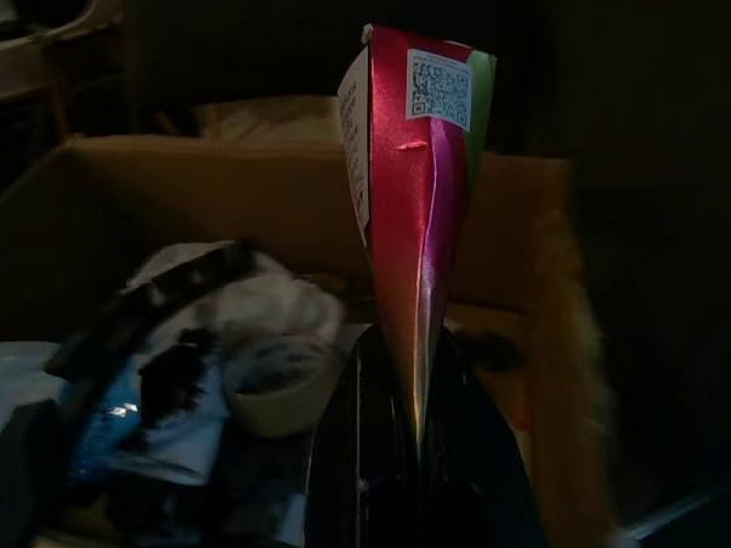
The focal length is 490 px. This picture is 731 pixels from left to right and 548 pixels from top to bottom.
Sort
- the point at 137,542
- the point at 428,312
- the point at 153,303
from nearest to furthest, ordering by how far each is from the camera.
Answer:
1. the point at 428,312
2. the point at 137,542
3. the point at 153,303

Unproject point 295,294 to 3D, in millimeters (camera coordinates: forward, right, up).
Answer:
(387, -55, -16)

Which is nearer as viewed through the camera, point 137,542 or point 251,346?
point 137,542

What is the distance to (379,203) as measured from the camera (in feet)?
0.287

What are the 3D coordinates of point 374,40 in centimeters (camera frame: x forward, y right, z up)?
(9.8, 0.2, 4.7)

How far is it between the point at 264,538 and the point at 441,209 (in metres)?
0.275

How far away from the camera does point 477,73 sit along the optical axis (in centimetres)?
10.0

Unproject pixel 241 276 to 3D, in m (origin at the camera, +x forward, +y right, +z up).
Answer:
(0.456, -0.115, -0.002)

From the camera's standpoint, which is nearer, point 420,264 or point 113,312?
point 420,264

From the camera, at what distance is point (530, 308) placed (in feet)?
1.486

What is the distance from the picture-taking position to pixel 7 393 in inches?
13.92

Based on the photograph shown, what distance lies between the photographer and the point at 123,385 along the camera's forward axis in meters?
0.314

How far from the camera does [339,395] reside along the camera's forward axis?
3.17 inches

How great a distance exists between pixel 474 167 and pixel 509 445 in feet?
0.160

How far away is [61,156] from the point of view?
1.485 feet

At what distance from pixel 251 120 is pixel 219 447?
364mm

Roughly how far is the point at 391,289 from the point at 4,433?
241 mm

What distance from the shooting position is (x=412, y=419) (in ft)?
0.241

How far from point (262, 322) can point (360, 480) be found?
0.322 m

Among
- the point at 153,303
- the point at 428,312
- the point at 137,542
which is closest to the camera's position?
the point at 428,312

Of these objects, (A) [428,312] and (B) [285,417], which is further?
(B) [285,417]

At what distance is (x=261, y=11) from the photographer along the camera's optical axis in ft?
1.568

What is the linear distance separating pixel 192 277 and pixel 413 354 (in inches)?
14.30
